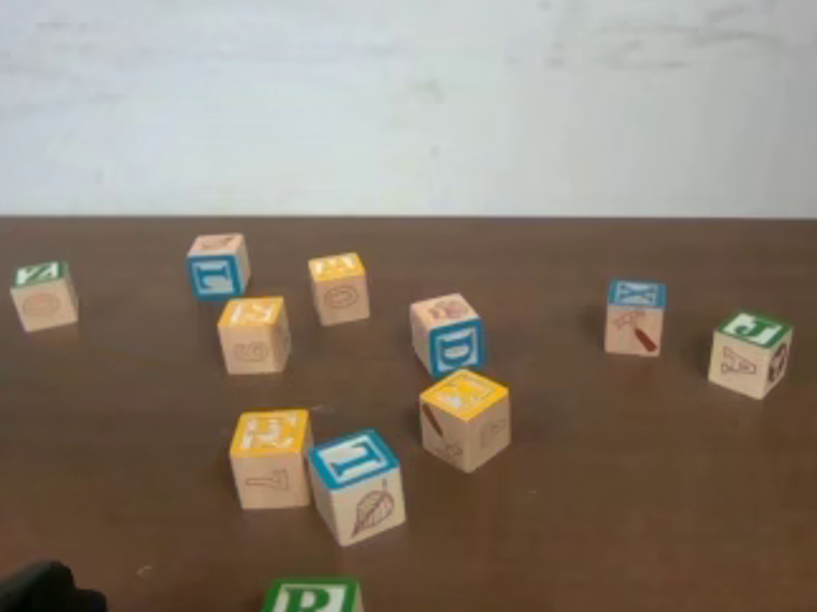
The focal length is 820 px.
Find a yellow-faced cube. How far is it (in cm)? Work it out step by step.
Pixel: (464, 405)
Endpoints: (465, 370), (465, 471)
Span in pixels = 471 - 370 = 101 px
Physical span ≈ 4.7 cm
Depth = focal length * physical span / span in pixels = 820 * 4.7 / 101 = 38.2 cm
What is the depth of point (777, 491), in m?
0.360
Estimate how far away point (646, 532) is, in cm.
34.0
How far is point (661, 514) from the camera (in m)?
0.348
